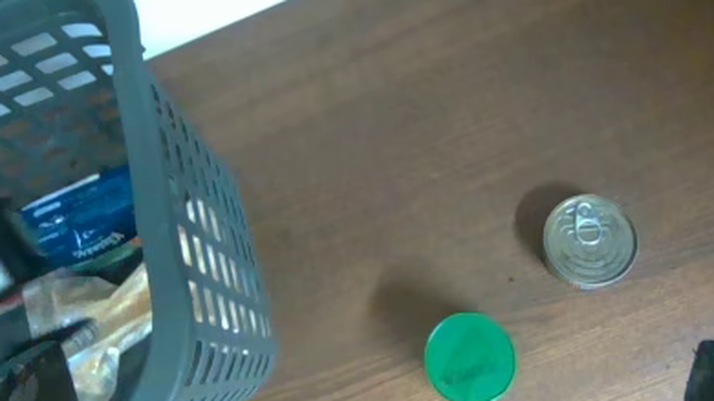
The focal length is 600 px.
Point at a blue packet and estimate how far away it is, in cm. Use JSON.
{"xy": [83, 222], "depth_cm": 50.1}
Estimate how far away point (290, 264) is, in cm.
56.1
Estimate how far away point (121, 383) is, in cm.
51.7
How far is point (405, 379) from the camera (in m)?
0.507
